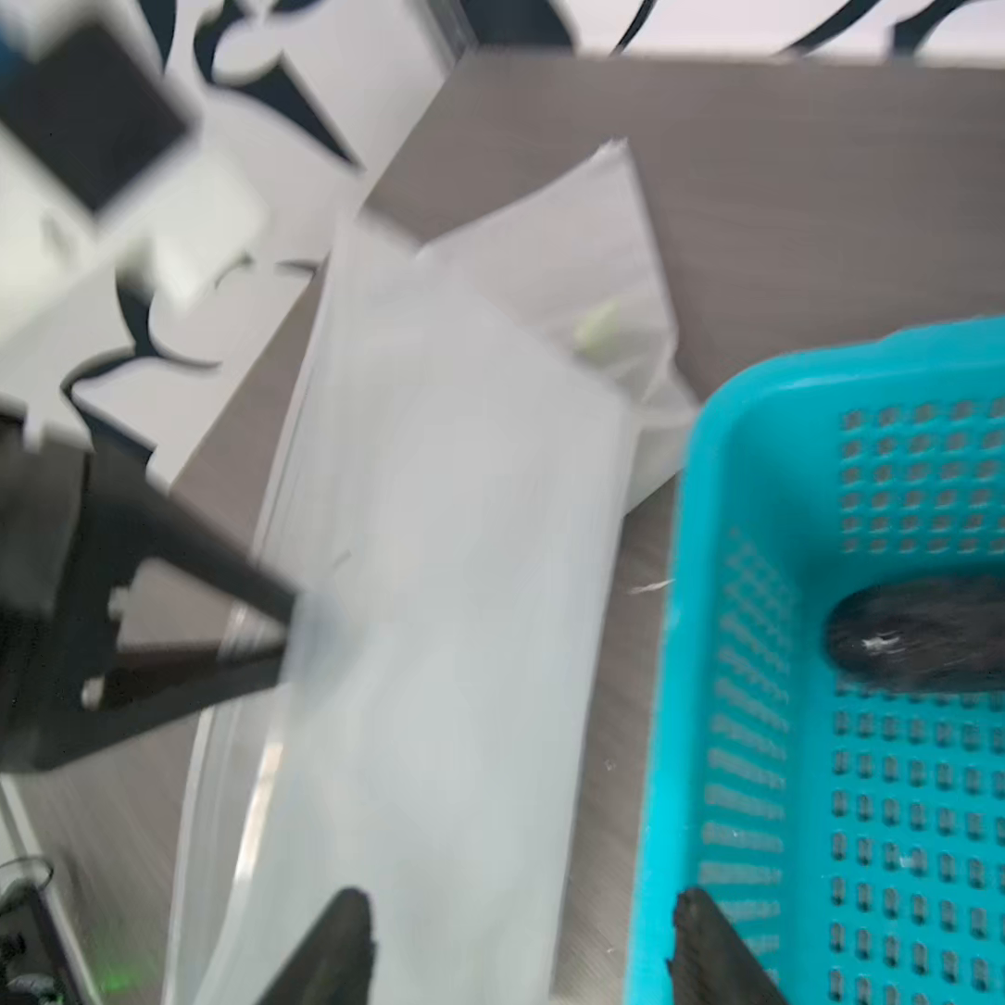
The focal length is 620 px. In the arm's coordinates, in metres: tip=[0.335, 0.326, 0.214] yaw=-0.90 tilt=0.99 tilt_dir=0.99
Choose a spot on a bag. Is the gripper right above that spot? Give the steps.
Bag: at (453, 598)
Going straight down, the gripper lands at: (746, 901)
Gap right in the image ≈ -0.068 m
Gap up in the image ≈ 0.088 m
Image right, in the arm's axes = (cos(yaw), sin(yaw)) = (cos(-0.90), sin(-0.90)) = (0.622, -0.783)
Image up, in the arm's axes = (-sin(yaw), cos(yaw)) = (0.783, 0.622)
Move = gap right × image right + gap up × image up = -0.068 × (0.622, -0.783) + 0.088 × (0.783, 0.622) = (0.027, 0.108) m
New position = tip + move = (0.335, 0.326) + (0.027, 0.108) = (0.362, 0.434) m
Length of the move = √(0.027² + 0.108²) = 0.111 m
Lined up (within 0.02 m)? 0.111 ≥ 0.02, so no
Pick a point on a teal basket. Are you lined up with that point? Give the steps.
Teal basket: at (684, 673)
Going straight down, the gripper lands at: (746, 901)
Gap right in the image ≈ 0.008 m, ignoring height (the point only appears left of the landing spot because of the viewpoint)
Gap up in the image ≈ 0.058 m
Image right, in the arm's axes = (cos(yaw), sin(yaw)) = (cos(-0.90), sin(-0.90)) = (0.622, -0.783)
Image up, in the arm's axes = (-sin(yaw), cos(yaw)) = (0.783, 0.622)
Move = gap right × image right + gap up × image up = 0.008 × (0.622, -0.783) + 0.058 × (0.783, 0.622) = (0.050, 0.030) m
New position = tip + move = (0.335, 0.326) + (0.050, 0.030) = (0.385, 0.356) m
Length of the move = √(0.050² + 0.030²) = 0.058 m
Lined up (within 0.02 m)? 0.058 ≥ 0.02, so no
